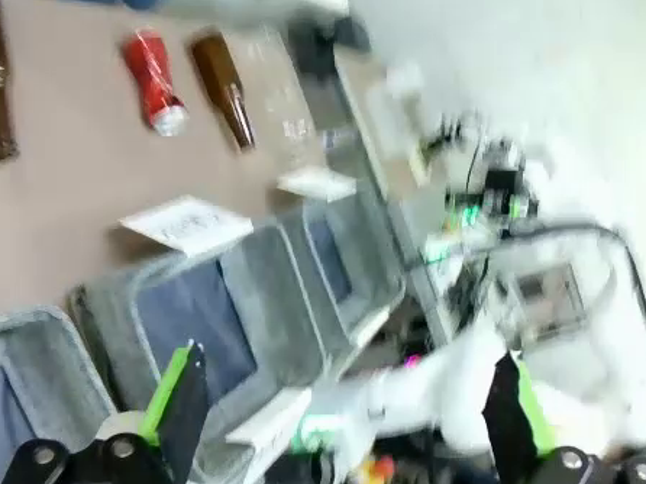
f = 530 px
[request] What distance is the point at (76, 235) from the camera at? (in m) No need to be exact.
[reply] ~0.62 m
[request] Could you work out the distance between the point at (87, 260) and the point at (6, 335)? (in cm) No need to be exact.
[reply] ~19 cm
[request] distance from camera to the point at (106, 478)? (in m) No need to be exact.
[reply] ~0.09 m
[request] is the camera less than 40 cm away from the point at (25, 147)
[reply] no
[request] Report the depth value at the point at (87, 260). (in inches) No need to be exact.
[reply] ~25 in
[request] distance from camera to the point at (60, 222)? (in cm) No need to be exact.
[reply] ~60 cm
